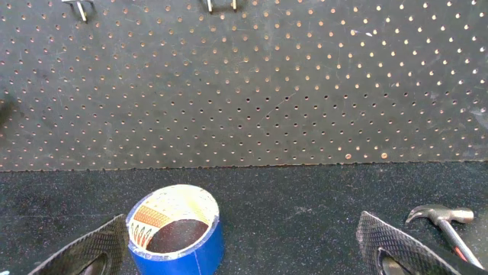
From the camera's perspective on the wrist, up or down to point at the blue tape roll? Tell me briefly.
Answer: Down, in the image.
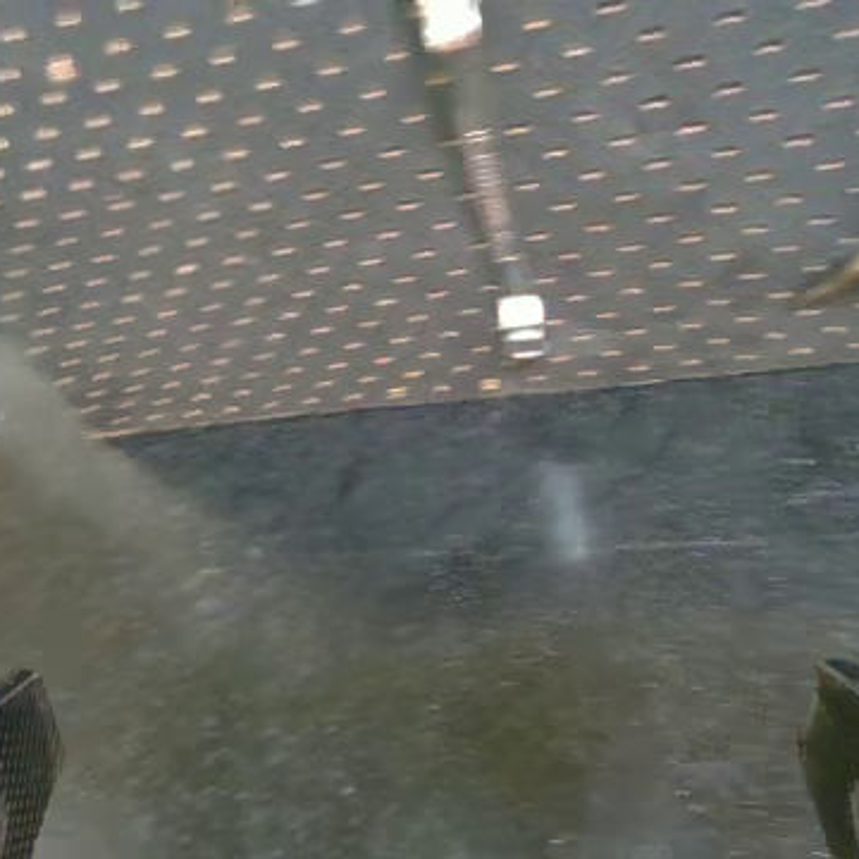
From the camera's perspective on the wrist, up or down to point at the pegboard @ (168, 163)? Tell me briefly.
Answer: Up, in the image.
